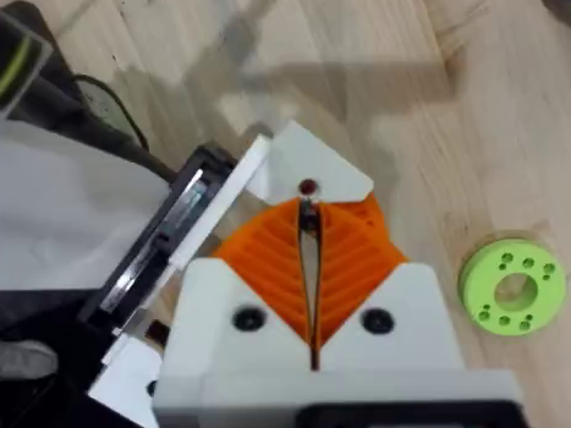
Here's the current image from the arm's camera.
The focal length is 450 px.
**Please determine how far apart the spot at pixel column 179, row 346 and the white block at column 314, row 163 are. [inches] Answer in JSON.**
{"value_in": 4.7}

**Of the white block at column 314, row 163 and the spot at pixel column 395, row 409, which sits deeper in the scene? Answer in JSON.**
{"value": "white block at column 314, row 163"}

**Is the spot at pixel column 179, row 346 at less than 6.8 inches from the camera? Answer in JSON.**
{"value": true}

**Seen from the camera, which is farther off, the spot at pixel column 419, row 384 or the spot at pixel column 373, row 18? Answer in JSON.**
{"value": "spot at pixel column 373, row 18"}

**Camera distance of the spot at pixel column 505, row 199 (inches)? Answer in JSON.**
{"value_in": 14.9}

